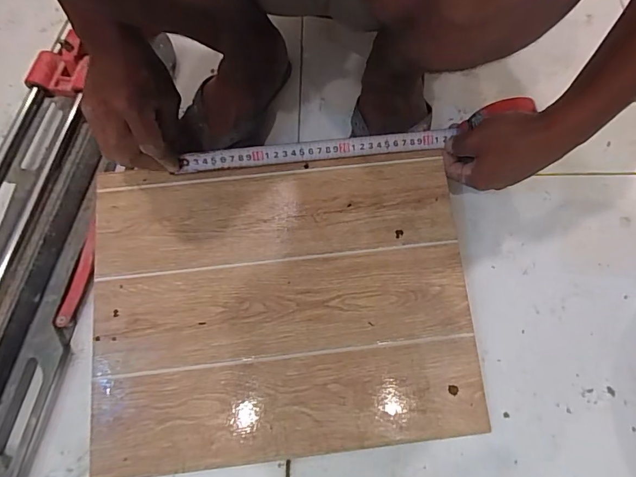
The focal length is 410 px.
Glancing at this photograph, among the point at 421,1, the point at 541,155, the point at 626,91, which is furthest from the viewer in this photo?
the point at 541,155

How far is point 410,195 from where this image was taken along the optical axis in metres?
0.463

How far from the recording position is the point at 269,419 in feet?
1.377

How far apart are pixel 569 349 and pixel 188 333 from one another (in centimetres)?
41.1

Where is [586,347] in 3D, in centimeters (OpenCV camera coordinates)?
(29.5, 12.0, 43.0)

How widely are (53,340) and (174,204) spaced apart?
189 mm

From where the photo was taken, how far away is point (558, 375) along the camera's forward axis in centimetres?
42.5

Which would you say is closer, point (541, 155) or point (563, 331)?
point (541, 155)

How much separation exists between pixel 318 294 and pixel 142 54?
0.963 ft

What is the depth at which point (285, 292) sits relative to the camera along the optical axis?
448 mm

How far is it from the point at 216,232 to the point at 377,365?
22.6cm

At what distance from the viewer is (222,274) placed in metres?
0.455

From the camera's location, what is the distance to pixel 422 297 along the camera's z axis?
438 millimetres

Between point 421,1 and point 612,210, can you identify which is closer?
point 421,1

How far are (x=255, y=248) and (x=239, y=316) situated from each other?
7.4cm

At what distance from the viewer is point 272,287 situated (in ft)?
1.477

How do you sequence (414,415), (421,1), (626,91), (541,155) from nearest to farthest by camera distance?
1. (421,1)
2. (626,91)
3. (541,155)
4. (414,415)

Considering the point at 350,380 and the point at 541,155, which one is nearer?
the point at 541,155

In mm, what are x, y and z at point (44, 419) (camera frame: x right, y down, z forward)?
(-277, 184, 445)

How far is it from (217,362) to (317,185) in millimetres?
218

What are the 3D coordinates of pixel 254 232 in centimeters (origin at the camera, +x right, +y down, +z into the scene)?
(-6.9, -0.7, 46.4)

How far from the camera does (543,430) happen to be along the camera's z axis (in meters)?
0.409

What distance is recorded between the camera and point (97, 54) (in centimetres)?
40.4
